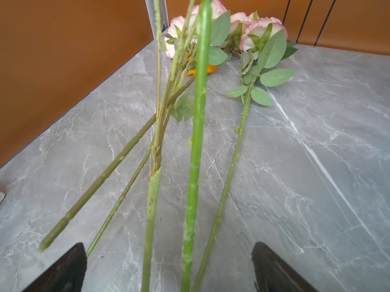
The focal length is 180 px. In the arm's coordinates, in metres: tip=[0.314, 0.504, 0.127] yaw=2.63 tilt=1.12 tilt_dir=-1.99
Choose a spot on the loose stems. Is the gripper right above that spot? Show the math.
Loose stems: at (225, 188)
Going straight down, the gripper lands at: (188, 270)
Gap right in the image ~ 0.052 m
Gap up in the image ~ 0.079 m
Image right, in the arm's axes = (cos(yaw), sin(yaw)) = (cos(2.63), sin(2.63)) = (-0.872, 0.490)
Image up, in the arm's axes = (-sin(yaw), cos(yaw)) = (-0.490, -0.872)
Move = gap right * image right + gap up * image up = 0.052 * (-0.872, 0.490) + 0.079 * (-0.490, -0.872) = (-0.084, -0.043) m
Target = tip + move = (0.314, 0.504) + (-0.084, -0.043) = (0.230, 0.461) m
Length of the move = sqrt((-0.084)**2 + (-0.043)**2) = 0.094 m
Lined up (within 0.02 m)? 0.094 >= 0.02, so no
